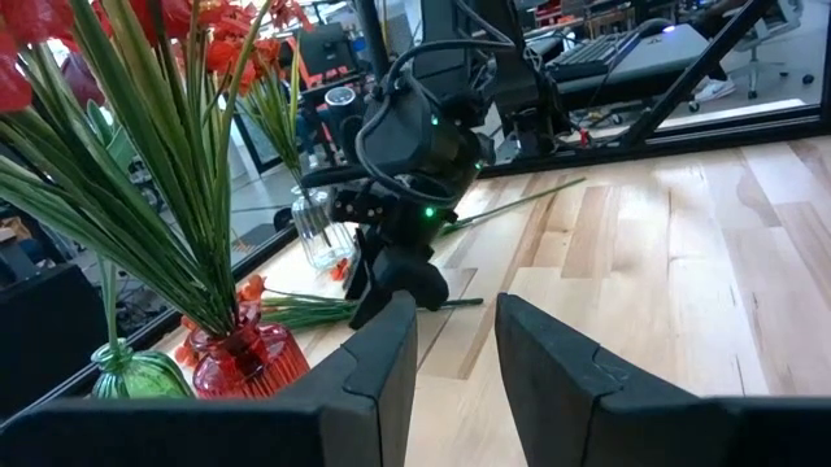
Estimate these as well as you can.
With respect to the red vase @ [252, 362], the fingertips show up on the right side of the frame.
the green vase @ [139, 374] is the destination; in depth from the camera, the red vase @ [252, 362] goes farther
In image coordinates, the green vase @ [139, 374] lies on the following side of the gripper: left.
